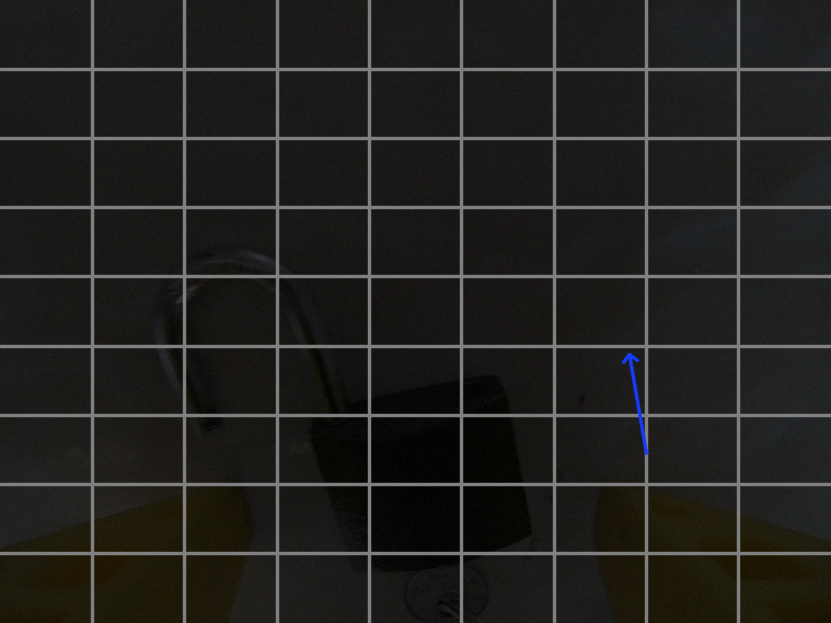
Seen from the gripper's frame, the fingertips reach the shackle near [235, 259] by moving 3 centimeters to the left, 5 centimeters up and 1 centimeter forward.
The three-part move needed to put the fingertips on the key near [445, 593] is 1 centimeter to the right, 2 centimeters down and 0 centimeters back.
